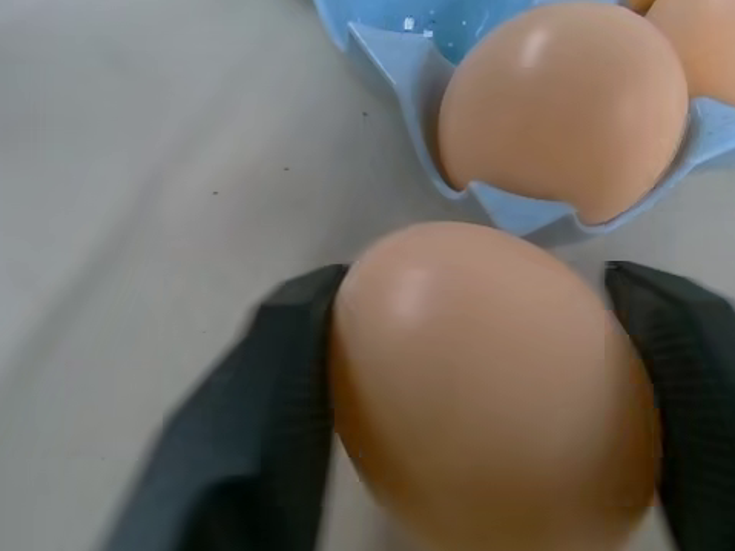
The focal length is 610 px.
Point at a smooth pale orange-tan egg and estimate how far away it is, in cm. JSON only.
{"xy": [496, 405], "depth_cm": 7.0}
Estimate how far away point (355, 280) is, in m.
0.09
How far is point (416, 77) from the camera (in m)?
0.12
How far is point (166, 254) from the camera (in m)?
0.13
